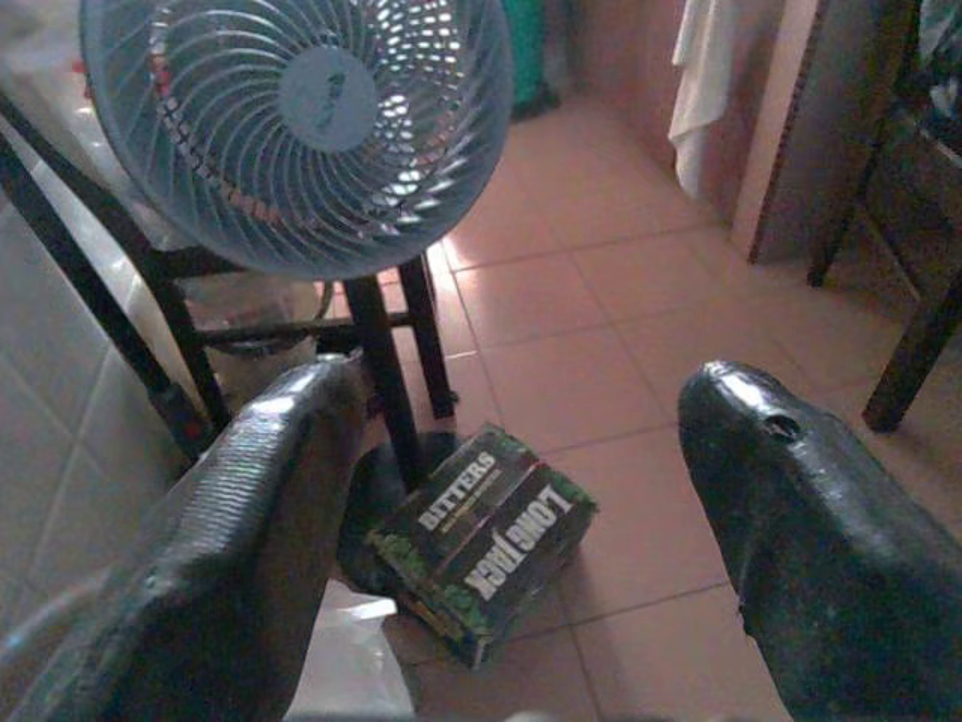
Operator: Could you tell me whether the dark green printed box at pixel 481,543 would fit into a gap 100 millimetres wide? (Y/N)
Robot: N.
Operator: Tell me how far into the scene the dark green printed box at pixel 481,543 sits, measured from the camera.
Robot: It's roughly 705 millimetres from the lens.
